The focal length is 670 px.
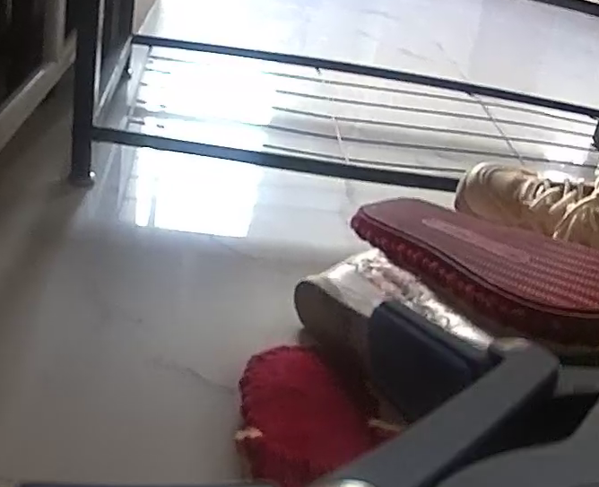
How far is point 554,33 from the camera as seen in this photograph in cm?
173.0

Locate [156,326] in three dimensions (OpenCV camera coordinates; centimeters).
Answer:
(-10.3, 6.2, 48.0)

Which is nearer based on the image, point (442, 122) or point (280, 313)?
point (280, 313)

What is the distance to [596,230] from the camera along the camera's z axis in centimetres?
53.8

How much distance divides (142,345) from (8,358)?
9.5 centimetres

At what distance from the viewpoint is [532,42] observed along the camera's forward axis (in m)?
1.545

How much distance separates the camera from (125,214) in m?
0.588

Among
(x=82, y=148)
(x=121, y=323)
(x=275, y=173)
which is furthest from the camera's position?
(x=275, y=173)

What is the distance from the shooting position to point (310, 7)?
1.389 metres

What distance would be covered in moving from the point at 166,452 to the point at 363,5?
1.337 m

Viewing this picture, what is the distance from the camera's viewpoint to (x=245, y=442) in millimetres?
396

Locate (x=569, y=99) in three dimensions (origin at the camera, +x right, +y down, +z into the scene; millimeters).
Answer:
(534, -254, 1196)

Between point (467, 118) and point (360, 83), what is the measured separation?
17.5 cm

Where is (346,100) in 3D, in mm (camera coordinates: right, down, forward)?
(70, -200, 931)

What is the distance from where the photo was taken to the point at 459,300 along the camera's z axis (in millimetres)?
444

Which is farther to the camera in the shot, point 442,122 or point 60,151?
point 442,122

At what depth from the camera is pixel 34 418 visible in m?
0.382

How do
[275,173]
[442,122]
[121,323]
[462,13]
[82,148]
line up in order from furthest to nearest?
[462,13]
[442,122]
[275,173]
[82,148]
[121,323]

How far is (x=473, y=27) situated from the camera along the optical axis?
155.1 centimetres

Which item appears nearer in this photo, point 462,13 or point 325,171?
point 325,171

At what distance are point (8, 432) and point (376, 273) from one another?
28.3cm

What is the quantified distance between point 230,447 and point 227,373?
0.067 meters

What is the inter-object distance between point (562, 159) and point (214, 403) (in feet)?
2.276
